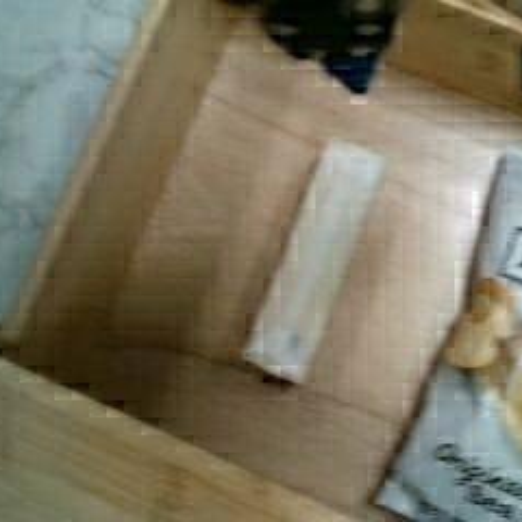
**Would the left arm have the shorter reach to the wooden drawer near column 170, row 218, if arms stood at the photo's left and right edges?
A: no B: yes**
B

**To spot the wooden drawer near column 170, row 218 near the beginning of an edge-to-edge sweep of the photo, should the sweep begin at the right or left edge?
A: right B: left**
B

